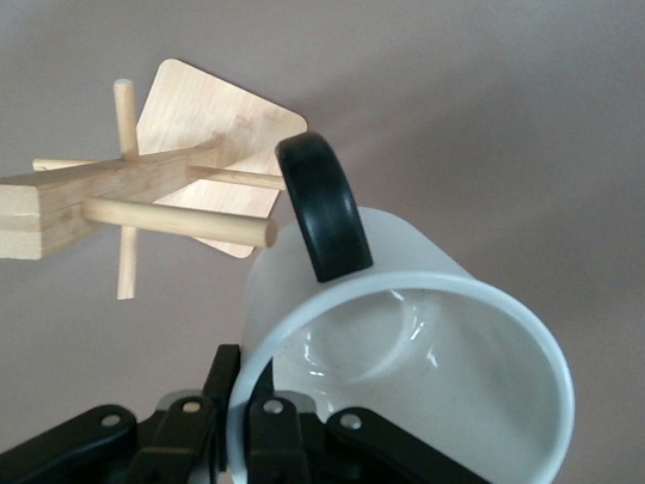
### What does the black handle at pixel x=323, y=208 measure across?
0.015 m.

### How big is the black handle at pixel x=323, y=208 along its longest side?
0.038 m.

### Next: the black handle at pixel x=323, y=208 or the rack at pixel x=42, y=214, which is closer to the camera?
The black handle.

